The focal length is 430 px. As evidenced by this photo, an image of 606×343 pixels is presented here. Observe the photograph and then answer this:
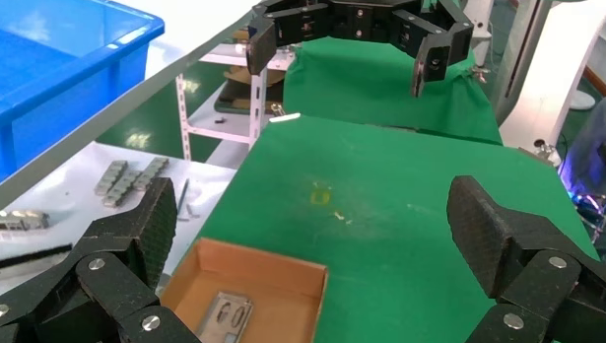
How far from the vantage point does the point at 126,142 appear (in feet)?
7.160

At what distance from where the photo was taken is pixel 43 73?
422mm

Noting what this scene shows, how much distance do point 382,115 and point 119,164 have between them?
2.786ft

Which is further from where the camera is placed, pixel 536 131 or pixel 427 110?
pixel 536 131

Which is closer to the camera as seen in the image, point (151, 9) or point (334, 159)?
point (151, 9)

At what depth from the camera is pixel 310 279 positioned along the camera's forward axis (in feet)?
1.820

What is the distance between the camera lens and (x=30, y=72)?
0.415m

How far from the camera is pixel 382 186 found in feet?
2.569

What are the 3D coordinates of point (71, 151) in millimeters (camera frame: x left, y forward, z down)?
(191, 342, -17)

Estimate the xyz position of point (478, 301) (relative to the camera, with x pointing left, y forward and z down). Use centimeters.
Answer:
(-23.6, 59.3, 17.5)

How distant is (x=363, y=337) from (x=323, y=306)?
0.063m

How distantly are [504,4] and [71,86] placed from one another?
17.980 ft

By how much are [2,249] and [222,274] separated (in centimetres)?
44.6

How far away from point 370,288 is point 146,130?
1.967 metres

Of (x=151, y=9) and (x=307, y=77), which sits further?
(x=307, y=77)

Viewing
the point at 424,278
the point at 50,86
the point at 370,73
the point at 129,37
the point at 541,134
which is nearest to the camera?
the point at 50,86

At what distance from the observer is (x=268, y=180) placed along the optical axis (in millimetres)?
768

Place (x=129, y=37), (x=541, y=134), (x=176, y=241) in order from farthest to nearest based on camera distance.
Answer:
1. (x=541, y=134)
2. (x=176, y=241)
3. (x=129, y=37)

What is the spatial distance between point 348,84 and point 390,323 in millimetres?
978

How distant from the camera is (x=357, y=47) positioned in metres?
1.410

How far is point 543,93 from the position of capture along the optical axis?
1.787 meters

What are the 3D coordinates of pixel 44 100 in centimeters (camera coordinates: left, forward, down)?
(18.3, 29.2, -5.1)

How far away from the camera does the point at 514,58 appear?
1821 millimetres
